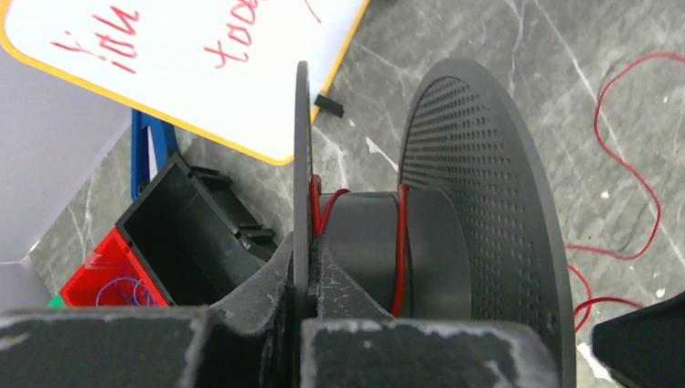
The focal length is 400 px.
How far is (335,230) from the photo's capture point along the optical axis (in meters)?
0.16

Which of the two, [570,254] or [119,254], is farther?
[119,254]

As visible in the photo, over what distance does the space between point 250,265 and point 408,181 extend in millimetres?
300

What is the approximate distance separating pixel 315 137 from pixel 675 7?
1.193 feet

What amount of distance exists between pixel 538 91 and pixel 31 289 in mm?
758

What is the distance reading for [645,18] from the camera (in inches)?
14.69

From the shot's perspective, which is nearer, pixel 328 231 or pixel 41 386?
pixel 41 386

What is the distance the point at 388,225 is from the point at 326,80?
30.8cm

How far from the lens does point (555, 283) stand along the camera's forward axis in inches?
4.01

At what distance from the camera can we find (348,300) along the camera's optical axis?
0.08 m

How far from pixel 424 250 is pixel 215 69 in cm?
29.7

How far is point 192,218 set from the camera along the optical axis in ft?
1.68

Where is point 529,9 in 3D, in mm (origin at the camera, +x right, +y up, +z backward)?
(190, 187, -404)

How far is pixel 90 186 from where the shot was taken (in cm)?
57.4

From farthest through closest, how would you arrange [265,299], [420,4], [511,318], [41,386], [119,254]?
[119,254], [420,4], [511,318], [265,299], [41,386]

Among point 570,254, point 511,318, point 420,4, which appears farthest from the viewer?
point 420,4

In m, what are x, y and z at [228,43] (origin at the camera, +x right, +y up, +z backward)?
(-0.109, 0.143, -0.371)

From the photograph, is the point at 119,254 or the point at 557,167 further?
the point at 119,254

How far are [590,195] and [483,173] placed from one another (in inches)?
11.65

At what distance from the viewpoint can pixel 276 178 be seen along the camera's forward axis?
479 millimetres

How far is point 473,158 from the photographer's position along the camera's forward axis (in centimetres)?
15.3

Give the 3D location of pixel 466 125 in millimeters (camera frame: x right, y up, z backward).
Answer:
(49, 27, -158)

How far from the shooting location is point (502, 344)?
0.03 m
